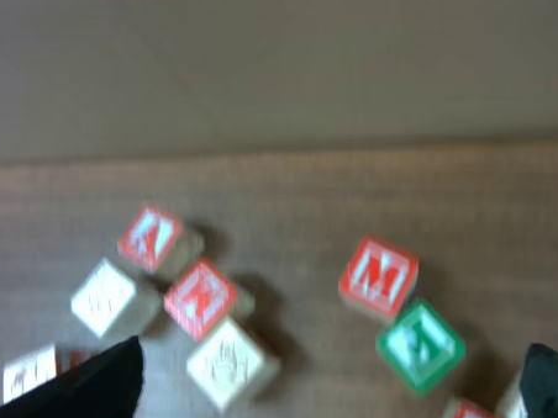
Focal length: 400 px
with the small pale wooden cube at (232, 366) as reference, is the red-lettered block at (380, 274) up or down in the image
up
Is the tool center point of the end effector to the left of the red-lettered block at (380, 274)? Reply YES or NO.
YES
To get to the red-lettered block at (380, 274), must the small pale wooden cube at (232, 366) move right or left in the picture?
right
